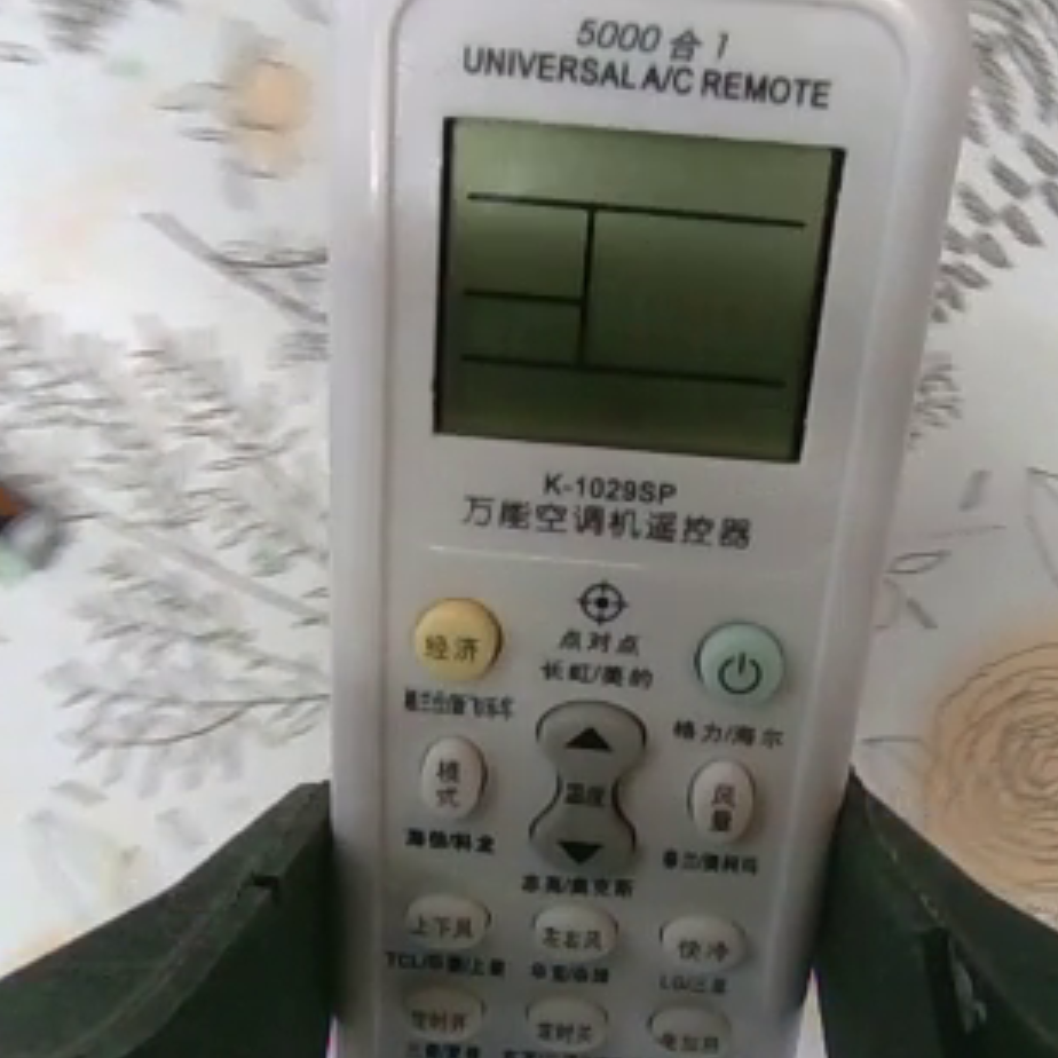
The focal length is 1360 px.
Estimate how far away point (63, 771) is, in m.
0.229
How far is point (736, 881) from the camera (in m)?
0.127
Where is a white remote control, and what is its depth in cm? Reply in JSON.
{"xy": [644, 145], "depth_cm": 10.2}
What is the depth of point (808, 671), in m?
0.119
